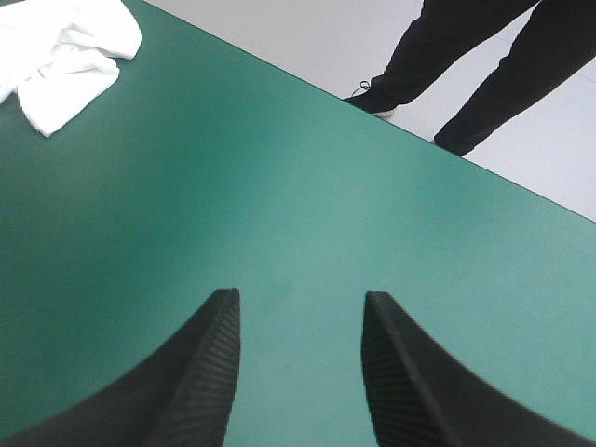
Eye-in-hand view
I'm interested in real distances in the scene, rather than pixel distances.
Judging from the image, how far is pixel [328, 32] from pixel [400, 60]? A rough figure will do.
About 629 millimetres
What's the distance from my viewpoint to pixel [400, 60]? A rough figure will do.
About 1361 millimetres
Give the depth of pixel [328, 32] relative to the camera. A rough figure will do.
About 1895 millimetres
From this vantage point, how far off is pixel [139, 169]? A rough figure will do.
About 473 millimetres
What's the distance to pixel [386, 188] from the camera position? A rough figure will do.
About 517 millimetres
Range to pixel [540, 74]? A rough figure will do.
About 1144 millimetres
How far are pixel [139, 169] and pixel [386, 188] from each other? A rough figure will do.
About 266 millimetres
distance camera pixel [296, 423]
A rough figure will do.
About 375 millimetres
